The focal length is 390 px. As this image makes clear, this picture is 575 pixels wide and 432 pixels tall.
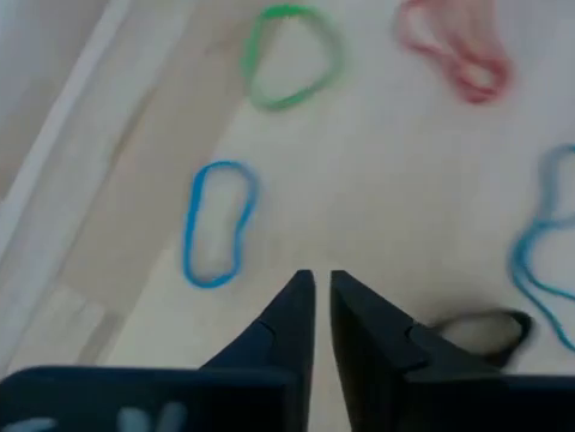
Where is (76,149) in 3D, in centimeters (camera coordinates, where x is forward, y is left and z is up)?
(21.4, 11.9, 3.7)

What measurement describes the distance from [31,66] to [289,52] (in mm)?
147

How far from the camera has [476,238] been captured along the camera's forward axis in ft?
0.72

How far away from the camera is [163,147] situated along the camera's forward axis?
216 millimetres

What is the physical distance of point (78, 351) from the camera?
210mm

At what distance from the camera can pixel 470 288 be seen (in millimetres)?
219

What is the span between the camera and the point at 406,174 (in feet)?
0.72

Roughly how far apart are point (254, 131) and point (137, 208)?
0.08m

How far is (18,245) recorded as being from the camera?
21.0cm

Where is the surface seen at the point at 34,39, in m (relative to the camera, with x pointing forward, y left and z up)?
(0.215, 0.144, 0.101)

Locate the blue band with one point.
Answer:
(216, 225)

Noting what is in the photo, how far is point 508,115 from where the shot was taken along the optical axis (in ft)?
0.73

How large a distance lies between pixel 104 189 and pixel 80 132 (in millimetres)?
35

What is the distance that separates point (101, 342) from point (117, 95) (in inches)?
5.46

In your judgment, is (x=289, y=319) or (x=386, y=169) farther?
(x=386, y=169)

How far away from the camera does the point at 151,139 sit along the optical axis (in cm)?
21.5
